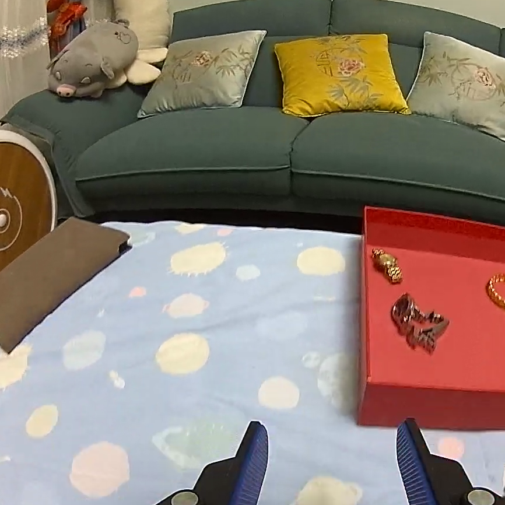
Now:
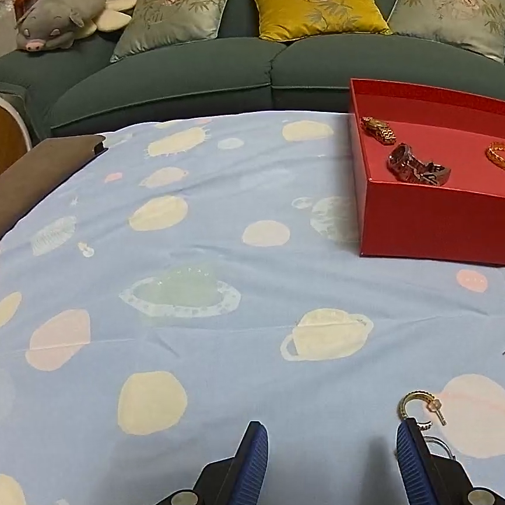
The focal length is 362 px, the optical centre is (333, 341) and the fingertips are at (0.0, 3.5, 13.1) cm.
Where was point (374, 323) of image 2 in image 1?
[363, 491]
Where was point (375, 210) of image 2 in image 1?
[372, 394]
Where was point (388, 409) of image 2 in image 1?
out of view
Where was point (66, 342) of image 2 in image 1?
[106, 474]
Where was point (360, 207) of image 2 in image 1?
[361, 379]
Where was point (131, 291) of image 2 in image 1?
[162, 437]
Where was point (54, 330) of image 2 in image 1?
[94, 459]
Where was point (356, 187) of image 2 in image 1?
[360, 349]
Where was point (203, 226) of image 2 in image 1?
[223, 376]
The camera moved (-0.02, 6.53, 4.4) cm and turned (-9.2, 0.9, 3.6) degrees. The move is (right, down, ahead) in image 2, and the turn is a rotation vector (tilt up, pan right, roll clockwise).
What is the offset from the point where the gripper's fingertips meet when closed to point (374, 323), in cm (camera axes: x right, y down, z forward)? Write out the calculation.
Match in image 1: (363, 491)
Lens distortion: too large to triangulate
Estimated depth ≈ 17.6 cm
Right of the camera = (x − centre x) × depth ÷ focal length = (374 − 333) × 17.6 ÷ 362 = 2.0 cm
Down from the camera = (y − centre y) × depth ÷ focal length = (323 − 341) × 17.6 ÷ 362 = -0.9 cm
From the fingertips = (right, down, depth) − fingertips = (2.0, -0.9, 17.6) − (0.0, 3.5, 13.1) = (2.0, -4.4, 4.5) cm
Between the fingers? no
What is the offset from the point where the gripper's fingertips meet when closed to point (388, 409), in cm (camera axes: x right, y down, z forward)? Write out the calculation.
Match in image 1: out of view, so can't triangulate
Estimated depth ≈ 15.0 cm
Right of the camera = (x − centre x) × depth ÷ focal length = (388 − 333) × 15.0 ÷ 362 = 2.3 cm
Down from the camera = (y − centre y) × depth ÷ focal length = (409 − 341) × 15.0 ÷ 362 = 2.8 cm
From the fingertips = (right, down, depth) − fingertips = (2.3, 2.8, 15.0) − (0.0, 3.5, 13.1) = (2.3, -0.7, 1.9) cm
Between the fingers? no
